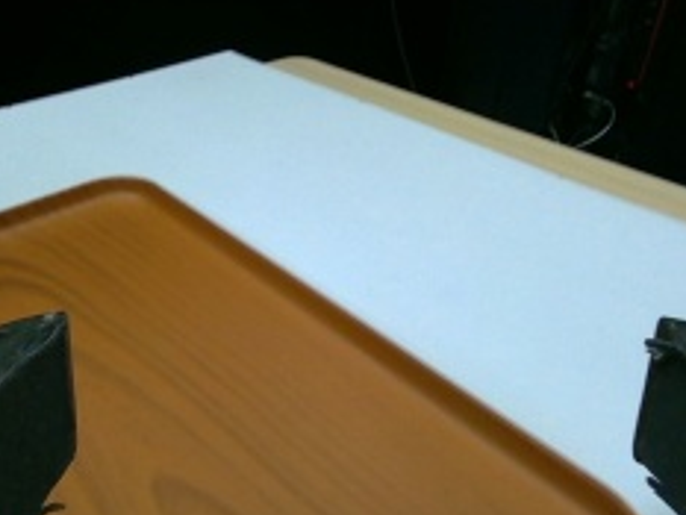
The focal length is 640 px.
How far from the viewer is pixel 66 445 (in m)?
0.083

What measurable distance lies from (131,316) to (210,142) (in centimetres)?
22.7

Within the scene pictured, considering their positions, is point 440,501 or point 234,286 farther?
point 234,286

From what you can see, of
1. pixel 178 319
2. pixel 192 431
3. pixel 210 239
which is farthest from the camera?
pixel 210 239

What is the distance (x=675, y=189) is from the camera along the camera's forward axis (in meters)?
0.504

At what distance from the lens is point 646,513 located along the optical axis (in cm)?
24.0

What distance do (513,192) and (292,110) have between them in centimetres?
21.8

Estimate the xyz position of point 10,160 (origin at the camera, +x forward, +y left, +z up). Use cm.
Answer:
(47.7, 25.7, 7.5)

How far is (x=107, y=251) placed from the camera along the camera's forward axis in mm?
370

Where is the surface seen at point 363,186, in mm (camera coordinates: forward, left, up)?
(452, -13, 49)

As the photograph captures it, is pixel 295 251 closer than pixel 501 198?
Yes

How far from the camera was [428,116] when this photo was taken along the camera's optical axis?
611 mm

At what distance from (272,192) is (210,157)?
77 millimetres

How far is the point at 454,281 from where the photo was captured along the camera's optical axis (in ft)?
1.184

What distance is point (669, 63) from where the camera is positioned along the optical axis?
1.603m

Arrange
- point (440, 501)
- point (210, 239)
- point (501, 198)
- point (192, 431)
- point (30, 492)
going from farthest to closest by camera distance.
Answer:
point (501, 198)
point (210, 239)
point (192, 431)
point (440, 501)
point (30, 492)

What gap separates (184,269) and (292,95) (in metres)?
0.293

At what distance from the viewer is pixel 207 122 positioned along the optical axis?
1.794 ft

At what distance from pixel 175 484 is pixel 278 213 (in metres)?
0.216

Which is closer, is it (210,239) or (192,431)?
(192,431)

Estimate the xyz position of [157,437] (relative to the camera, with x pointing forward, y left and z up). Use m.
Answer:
(0.257, 0.077, -0.074)

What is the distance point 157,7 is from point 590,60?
1.115 meters

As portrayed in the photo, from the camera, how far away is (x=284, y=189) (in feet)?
1.467
